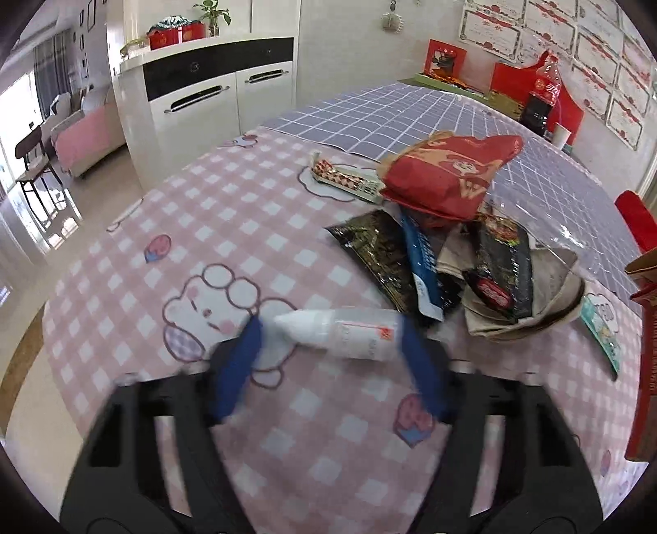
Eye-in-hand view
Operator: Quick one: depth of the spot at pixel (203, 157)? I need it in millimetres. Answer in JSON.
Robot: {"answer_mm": 219}
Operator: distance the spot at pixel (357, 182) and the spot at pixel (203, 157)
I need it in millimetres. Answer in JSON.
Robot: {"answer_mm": 156}
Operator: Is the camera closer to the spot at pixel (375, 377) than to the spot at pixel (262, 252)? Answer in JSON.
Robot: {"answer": true}
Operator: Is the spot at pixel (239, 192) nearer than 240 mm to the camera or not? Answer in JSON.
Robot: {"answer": true}
